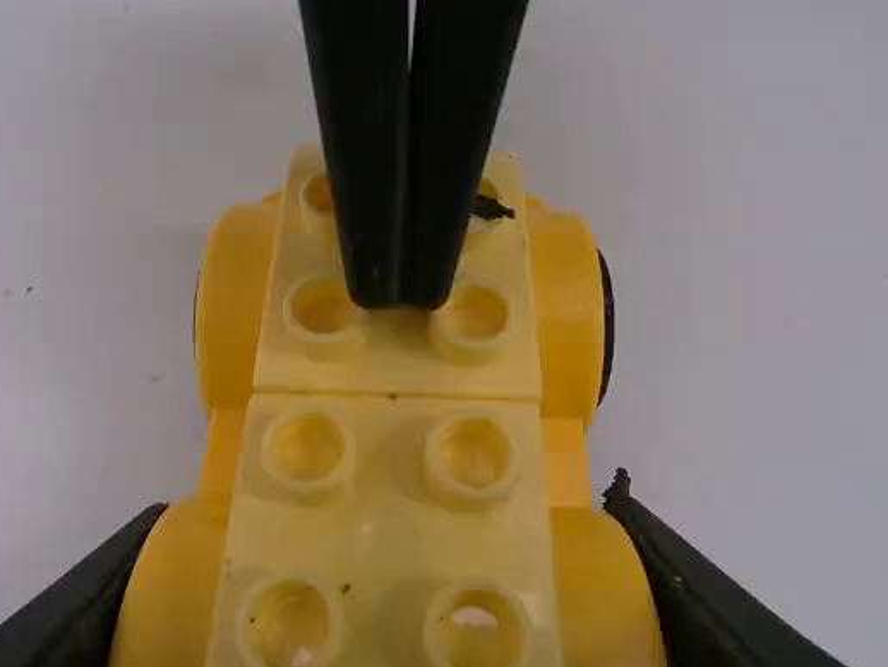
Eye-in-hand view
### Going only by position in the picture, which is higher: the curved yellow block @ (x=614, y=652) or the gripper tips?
the gripper tips

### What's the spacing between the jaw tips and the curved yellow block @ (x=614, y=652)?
0.043 m

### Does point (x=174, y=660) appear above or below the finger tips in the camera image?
below

